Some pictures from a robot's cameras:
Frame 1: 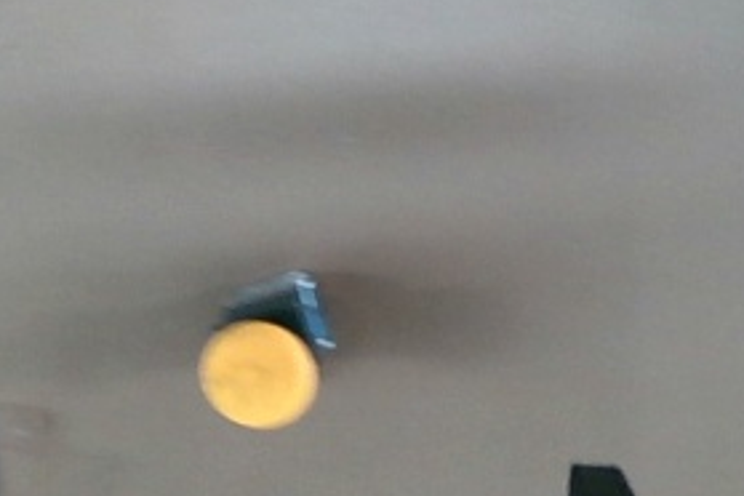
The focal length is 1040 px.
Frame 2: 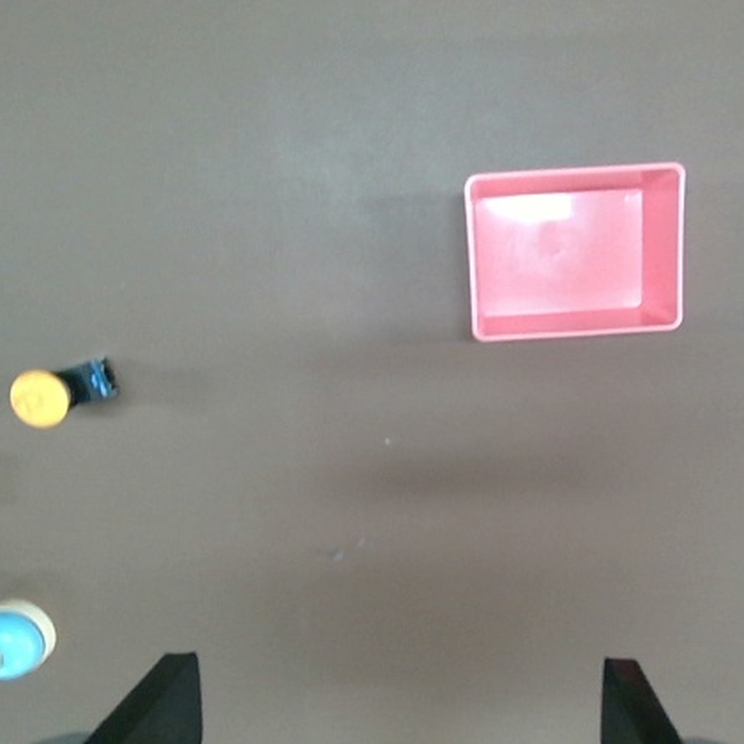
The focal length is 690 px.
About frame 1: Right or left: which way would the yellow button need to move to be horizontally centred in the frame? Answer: right
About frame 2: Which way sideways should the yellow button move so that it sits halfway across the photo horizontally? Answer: right
